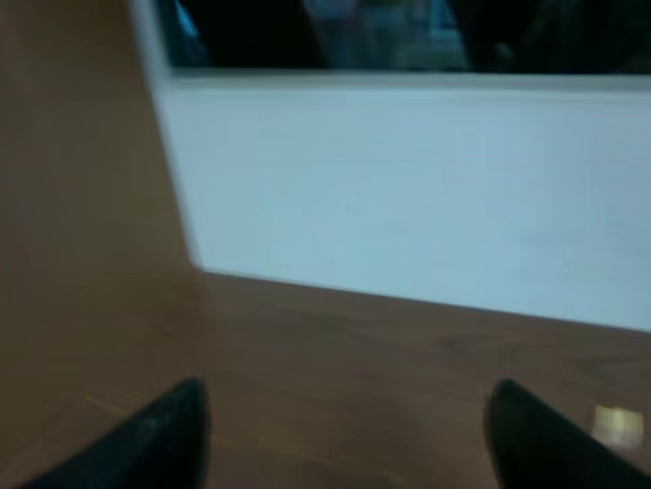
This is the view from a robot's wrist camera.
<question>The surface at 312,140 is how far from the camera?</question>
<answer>71.9 cm</answer>
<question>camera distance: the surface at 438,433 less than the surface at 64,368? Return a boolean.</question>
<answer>true</answer>
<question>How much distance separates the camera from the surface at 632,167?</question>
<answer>56.9 cm</answer>
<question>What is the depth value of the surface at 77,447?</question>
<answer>58.5 cm</answer>
